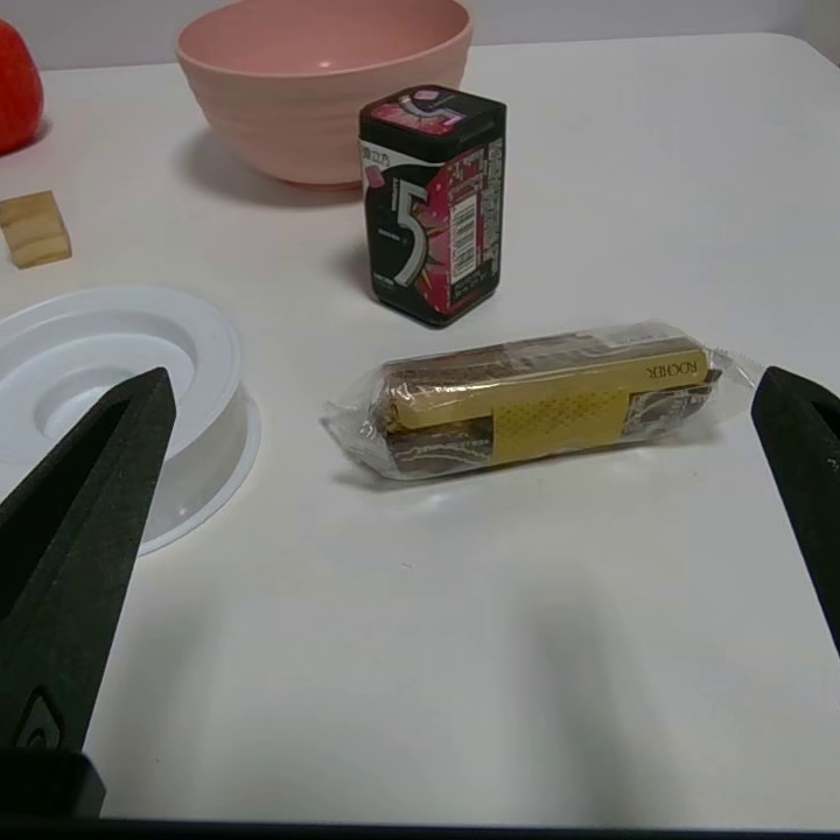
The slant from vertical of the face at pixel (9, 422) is 79°.
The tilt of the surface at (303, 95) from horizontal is 72°.
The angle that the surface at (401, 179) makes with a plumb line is 1°.
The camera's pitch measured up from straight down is 47°.
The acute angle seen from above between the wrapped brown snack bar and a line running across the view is 3°.
